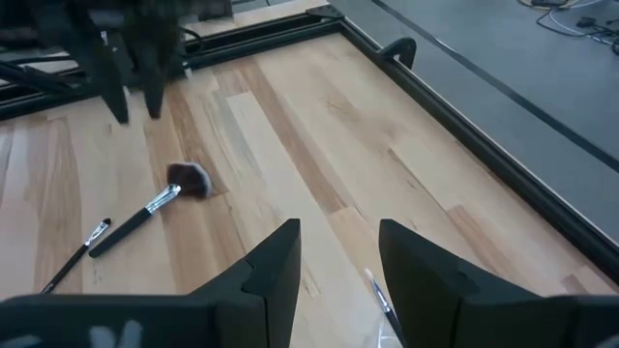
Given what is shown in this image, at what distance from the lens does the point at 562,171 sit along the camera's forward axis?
1.563 meters

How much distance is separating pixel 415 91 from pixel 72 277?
1.679ft

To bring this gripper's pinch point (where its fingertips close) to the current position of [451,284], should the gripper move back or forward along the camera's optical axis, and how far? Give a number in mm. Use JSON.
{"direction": "back", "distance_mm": 46}

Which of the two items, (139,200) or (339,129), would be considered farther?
(339,129)

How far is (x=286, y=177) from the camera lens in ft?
1.336

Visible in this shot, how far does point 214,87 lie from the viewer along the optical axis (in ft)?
1.739

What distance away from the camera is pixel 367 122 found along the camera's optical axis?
0.470m

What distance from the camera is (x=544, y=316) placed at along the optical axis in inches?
1.60

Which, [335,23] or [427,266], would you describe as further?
[335,23]

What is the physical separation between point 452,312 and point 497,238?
343mm

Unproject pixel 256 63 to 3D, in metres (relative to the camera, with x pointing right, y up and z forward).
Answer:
(-0.098, 0.203, 0.573)

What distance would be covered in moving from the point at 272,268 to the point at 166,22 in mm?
239

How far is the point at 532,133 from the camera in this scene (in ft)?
5.661

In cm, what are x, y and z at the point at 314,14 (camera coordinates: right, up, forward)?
(0.9, 33.0, 64.7)

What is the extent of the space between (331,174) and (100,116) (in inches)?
14.75

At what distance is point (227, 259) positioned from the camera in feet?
1.111

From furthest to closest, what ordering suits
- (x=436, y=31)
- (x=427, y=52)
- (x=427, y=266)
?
(x=436, y=31)
(x=427, y=52)
(x=427, y=266)

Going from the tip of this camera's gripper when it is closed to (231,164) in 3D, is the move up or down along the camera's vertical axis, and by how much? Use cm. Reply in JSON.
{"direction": "up", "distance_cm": 3.2}

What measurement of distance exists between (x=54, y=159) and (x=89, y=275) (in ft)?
0.675

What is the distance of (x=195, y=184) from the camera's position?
0.401 metres

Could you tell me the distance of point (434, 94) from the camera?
48.8 cm

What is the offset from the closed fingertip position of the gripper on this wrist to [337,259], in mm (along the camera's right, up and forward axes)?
(18, -72, 228)

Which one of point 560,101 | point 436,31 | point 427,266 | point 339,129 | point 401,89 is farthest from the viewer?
point 436,31

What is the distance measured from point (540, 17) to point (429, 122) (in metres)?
2.888

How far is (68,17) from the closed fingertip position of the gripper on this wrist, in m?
0.244

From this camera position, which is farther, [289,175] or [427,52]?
[427,52]

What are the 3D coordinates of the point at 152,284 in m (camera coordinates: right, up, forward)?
(-0.163, -0.113, 0.322)
